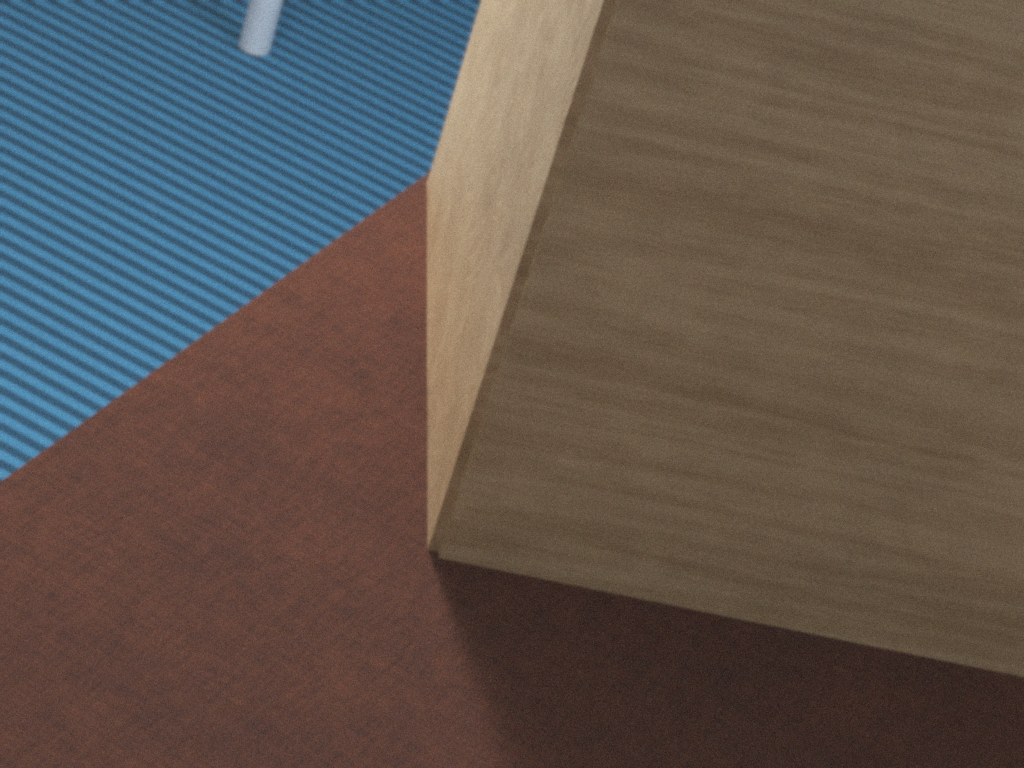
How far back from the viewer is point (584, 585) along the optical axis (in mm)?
1220

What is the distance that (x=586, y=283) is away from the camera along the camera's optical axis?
1.15 m

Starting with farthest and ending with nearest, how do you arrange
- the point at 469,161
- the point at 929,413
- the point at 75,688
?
the point at 469,161
the point at 929,413
the point at 75,688

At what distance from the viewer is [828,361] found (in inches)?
46.01

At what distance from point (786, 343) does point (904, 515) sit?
8.6cm

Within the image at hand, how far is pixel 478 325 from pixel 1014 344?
0.617 ft

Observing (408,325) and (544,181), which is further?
(408,325)

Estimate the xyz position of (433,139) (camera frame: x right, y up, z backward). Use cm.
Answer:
(-6.8, 21.2, -296.8)

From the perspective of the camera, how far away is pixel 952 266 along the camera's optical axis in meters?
1.15

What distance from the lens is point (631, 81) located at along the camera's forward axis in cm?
110.6

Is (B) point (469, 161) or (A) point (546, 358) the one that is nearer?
(A) point (546, 358)

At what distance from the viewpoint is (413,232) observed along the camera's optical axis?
4.562 feet

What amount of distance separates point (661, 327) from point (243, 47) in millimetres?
1889

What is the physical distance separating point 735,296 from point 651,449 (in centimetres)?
6.8

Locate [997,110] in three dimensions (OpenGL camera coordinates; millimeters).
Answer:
(159, 89, -1115)

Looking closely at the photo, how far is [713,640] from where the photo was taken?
3.987 ft

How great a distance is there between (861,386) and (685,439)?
0.06m

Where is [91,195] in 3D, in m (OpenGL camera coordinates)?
(-0.338, 0.151, -2.743)

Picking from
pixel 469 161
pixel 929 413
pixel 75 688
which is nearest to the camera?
pixel 75 688

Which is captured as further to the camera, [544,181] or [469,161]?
[469,161]

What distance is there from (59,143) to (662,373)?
1.69 metres

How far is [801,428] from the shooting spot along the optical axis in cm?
118.4

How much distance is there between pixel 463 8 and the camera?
318.6cm
